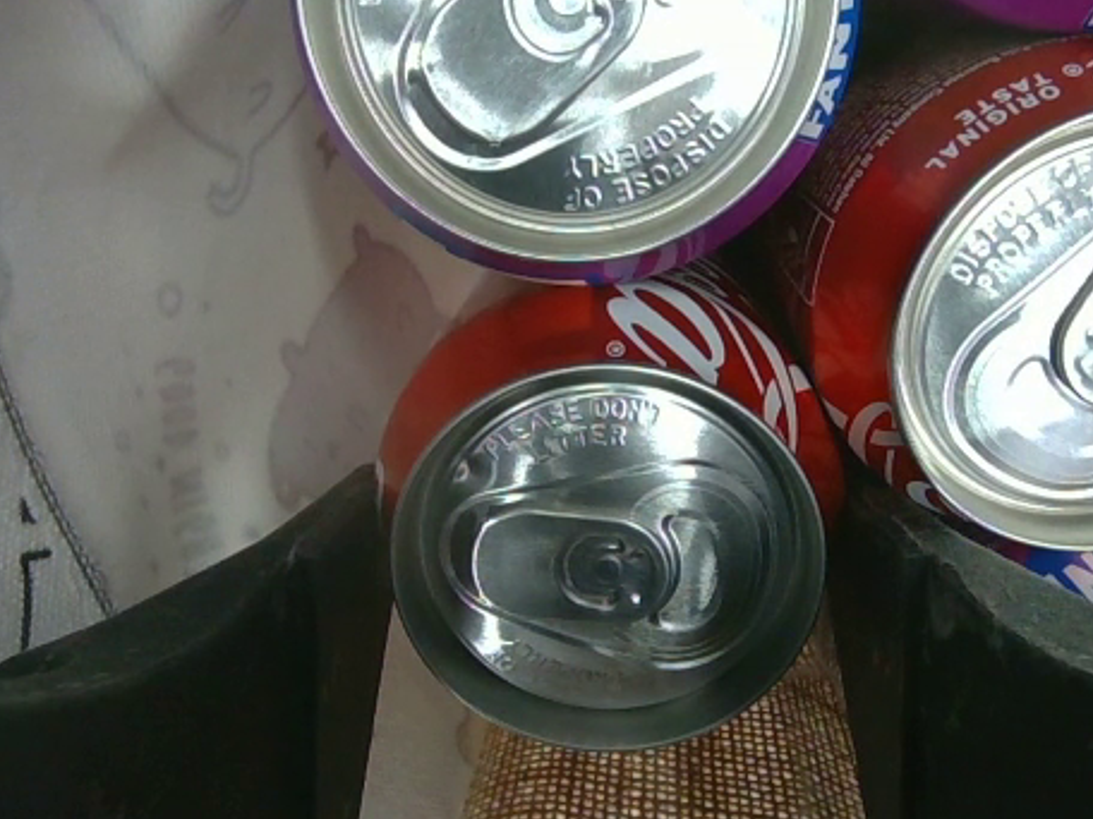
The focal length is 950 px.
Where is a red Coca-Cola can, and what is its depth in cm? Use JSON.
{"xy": [612, 465], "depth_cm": 10.9}
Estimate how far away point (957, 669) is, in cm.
8.8
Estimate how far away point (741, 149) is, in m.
0.099
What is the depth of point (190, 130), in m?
0.116
